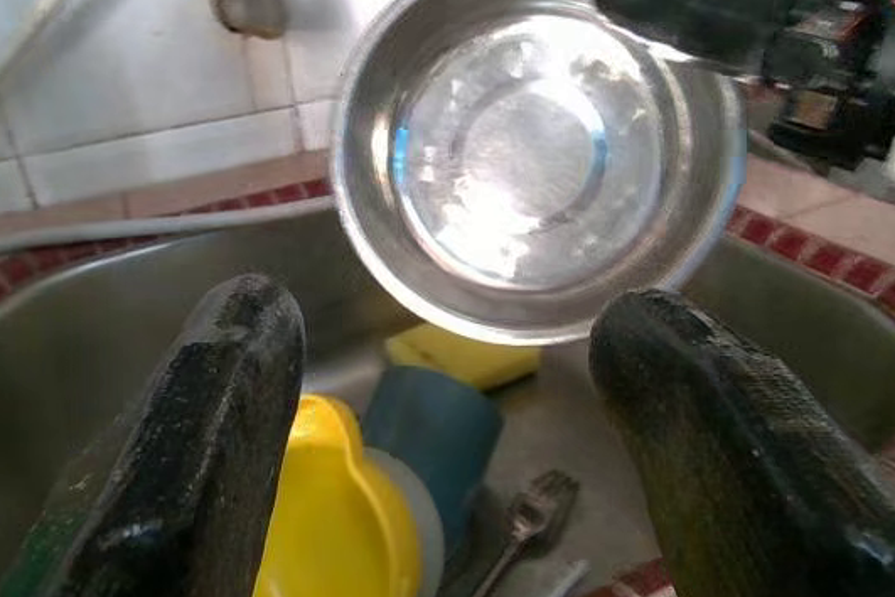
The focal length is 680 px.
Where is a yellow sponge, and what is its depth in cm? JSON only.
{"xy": [481, 365], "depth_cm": 48.4}
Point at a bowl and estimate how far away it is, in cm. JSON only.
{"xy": [533, 167], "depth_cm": 26.5}
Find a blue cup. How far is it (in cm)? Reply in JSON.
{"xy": [427, 417], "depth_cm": 38.1}
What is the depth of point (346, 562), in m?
0.293
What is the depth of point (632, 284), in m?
0.246
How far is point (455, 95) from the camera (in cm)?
26.7
